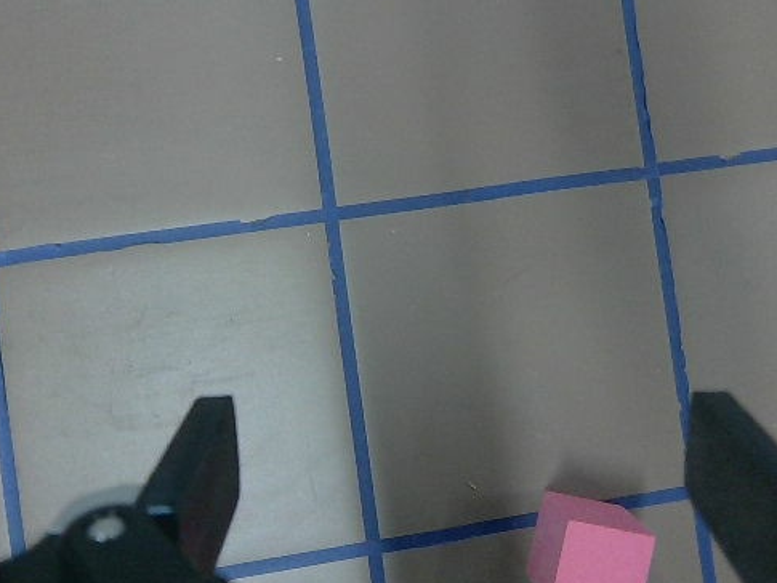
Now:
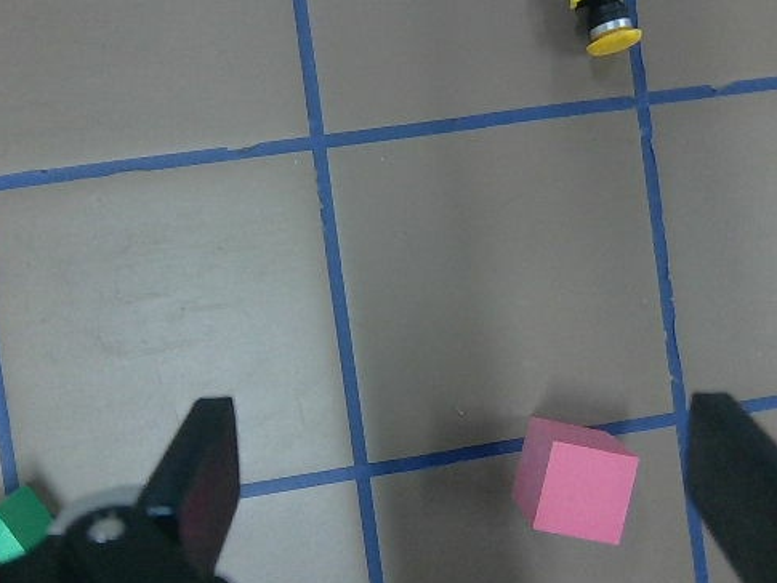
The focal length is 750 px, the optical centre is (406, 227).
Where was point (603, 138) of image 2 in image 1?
[613, 209]
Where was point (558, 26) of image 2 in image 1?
[566, 99]
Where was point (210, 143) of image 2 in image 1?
[223, 216]
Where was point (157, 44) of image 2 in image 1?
[172, 119]
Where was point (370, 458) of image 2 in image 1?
[382, 534]
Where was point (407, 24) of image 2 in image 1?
[418, 98]
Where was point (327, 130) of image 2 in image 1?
[339, 202]
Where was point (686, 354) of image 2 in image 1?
hidden
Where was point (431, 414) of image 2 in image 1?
[444, 488]
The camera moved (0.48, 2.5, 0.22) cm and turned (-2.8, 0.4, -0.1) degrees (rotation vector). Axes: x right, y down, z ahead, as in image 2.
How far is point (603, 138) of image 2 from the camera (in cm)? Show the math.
Same point in image 1: (613, 209)
Lens distortion: small
Corrected for the turn = (613, 209) rotated by (2.8, -0.4, 0.1) degrees = (608, 173)
Parallax in y = 173 - 138 = 35 px
Pixels from centre = 173 - 227 = -54 px
Depth = (focal length * move down - pixels from centre * move ahead) / parallax = (750 * 2.5 - (-54) * 0.22) / 35 = (1875 - (-11.88)) / 35 = 1886.88 / 35 = 53.9 cm
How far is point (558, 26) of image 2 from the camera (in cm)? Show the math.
Same point in image 1: (566, 99)
Lens distortion: small
Corrected for the turn = (566, 99) rotated by (2.8, -0.4, 0.1) degrees = (562, 61)
Parallax in y = 61 - 26 = 35 px
Pixels from centre = 61 - 227 = -166 px
Depth = (focal length * move down - pixels from centre * move ahead) / parallax = (750 * 2.5 - (-166) * 0.22) / 35 = (1875 - (-36.52)) / 35 = 1911.52 / 35 = 54.6 cm
